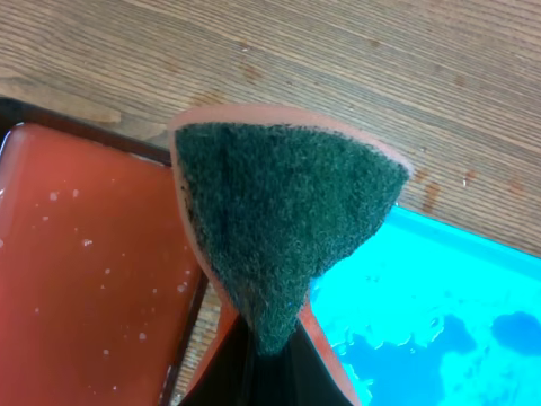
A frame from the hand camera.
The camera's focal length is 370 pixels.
Prompt: distance from camera to point (165,386) (m)?
Response: 0.281 m

Prompt: Estimate the distance that separates point (120,65) and point (532,27). Give it in m.
Response: 0.368 m

Prompt: Is point (79,191) further back in the scene than point (461,139)? (yes/no)
Response: no

Prompt: between point (532,27) and point (250,370) which is further from camera
Response: point (532,27)

Prompt: Which is farther from the spot the photo was taken from, point (120,65) or point (256,355)?
Response: point (120,65)

Prompt: distance from point (79,191) to point (250,370) (m)?
Response: 0.254 m

